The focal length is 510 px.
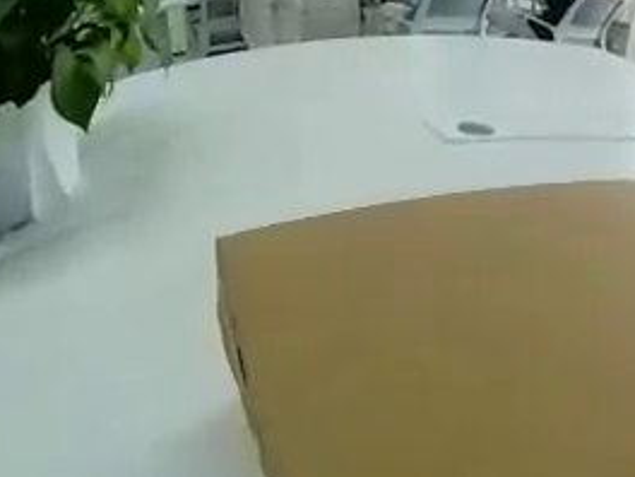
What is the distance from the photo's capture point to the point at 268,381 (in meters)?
0.135

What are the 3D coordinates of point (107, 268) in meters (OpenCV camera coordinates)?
(-0.162, 0.014, 0.367)

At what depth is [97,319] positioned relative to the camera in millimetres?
318

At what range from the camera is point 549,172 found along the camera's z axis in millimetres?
450

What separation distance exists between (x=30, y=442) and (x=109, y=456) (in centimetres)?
5.9

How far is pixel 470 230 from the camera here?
184mm

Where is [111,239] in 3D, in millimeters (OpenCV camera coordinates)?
(-172, -8, 402)

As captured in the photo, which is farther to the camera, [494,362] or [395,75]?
[395,75]

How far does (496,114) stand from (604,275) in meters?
0.472

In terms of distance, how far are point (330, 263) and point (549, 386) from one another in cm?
8.3

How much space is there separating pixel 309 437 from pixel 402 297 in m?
0.057

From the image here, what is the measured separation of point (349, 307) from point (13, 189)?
43.6 centimetres

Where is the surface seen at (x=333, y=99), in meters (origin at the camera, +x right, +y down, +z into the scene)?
(0.014, -0.181, 0.644)

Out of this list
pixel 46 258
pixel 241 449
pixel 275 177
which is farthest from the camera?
pixel 275 177

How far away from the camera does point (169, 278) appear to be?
34.5 cm

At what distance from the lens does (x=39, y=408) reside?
0.847ft

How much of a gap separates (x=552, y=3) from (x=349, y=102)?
102.54 inches

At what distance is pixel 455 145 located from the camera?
0.498 metres

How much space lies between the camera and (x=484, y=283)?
15.9cm

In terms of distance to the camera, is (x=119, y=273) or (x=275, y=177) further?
(x=275, y=177)

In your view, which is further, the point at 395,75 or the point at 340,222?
the point at 395,75

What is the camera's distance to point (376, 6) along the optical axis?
2741 millimetres

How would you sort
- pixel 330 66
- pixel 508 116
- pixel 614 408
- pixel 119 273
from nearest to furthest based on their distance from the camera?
pixel 614 408 → pixel 119 273 → pixel 508 116 → pixel 330 66
